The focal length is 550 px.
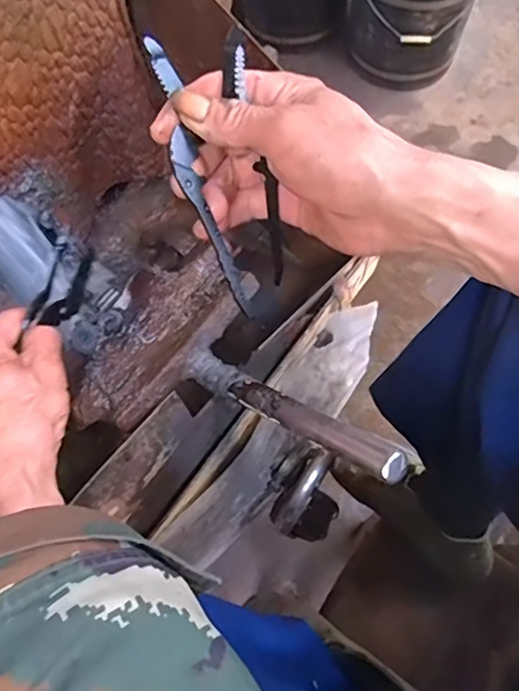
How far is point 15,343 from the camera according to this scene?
35.1cm

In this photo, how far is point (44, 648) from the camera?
0.212 meters

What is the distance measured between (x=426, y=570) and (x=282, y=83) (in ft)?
2.066

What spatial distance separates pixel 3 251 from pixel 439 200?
14.97 inches

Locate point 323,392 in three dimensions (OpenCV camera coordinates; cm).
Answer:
(7.0, 5.2, 60.4)

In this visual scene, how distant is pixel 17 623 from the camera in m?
0.214

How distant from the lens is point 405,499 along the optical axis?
655 millimetres

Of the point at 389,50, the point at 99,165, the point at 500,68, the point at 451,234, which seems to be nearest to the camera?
the point at 451,234

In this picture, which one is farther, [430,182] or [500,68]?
[500,68]

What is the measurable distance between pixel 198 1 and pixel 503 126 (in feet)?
4.808

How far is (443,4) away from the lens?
142.8 cm

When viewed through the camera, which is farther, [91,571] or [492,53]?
[492,53]

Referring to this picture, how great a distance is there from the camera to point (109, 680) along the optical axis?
22.0 cm

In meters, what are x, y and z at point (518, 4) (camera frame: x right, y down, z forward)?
(0.873, -1.148, 1.850)

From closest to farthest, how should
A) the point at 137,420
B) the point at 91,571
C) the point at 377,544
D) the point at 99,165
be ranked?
the point at 91,571 → the point at 137,420 → the point at 99,165 → the point at 377,544

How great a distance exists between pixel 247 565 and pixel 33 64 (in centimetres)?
99.7

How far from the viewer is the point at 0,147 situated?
17.68 inches

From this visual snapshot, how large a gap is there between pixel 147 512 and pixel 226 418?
0.321ft

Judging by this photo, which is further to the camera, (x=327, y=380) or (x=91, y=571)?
(x=327, y=380)

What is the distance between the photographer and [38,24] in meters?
0.439

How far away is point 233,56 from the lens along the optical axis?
11.06 inches

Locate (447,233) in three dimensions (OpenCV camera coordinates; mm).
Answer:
(92, -55, 269)

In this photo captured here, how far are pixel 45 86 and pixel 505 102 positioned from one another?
1600 mm
